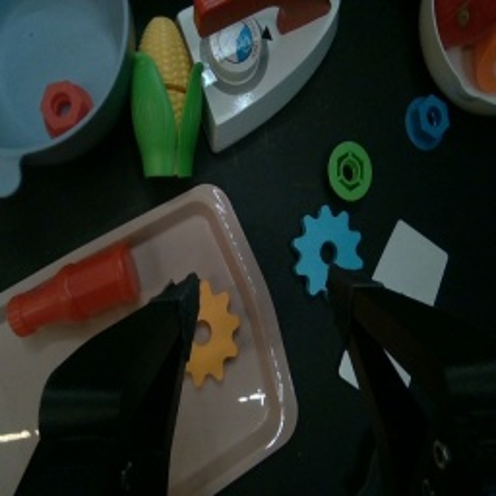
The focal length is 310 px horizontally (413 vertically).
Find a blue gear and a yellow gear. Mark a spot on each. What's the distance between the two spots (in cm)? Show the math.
Blue gear: pixel (326, 227), depth ≈ 22.7 cm
Yellow gear: pixel (206, 359), depth ≈ 20.7 cm
Gap across the image ≈ 11.0 cm
Depth gap = 22.7 − 20.7 = 2.0 cm
Distance = √(gap across the image² + depth gap²) = √(11.0² + 2.0²) = 11.2 cm
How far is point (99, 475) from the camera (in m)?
0.065
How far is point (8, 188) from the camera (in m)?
0.163
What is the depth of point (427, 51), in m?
0.237
